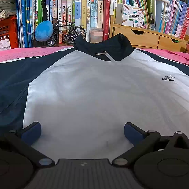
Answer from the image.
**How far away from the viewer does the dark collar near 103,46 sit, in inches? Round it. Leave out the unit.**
15

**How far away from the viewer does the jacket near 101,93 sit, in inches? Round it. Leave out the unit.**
7

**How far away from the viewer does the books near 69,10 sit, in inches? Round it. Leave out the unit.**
16

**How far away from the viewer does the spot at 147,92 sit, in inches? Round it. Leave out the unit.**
8

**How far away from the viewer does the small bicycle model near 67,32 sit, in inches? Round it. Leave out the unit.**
18

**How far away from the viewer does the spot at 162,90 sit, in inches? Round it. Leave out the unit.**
9

